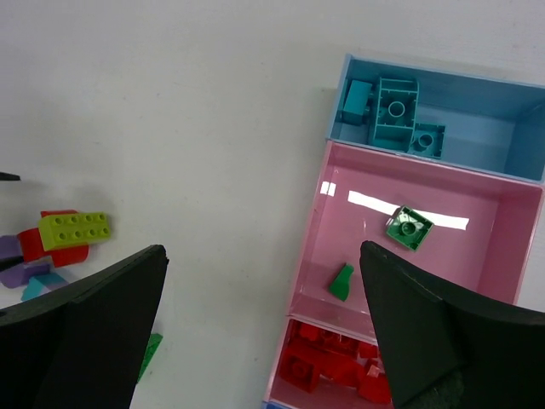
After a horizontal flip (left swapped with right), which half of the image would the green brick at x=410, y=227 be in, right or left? left
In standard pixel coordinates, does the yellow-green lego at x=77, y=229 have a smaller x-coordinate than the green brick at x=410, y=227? yes
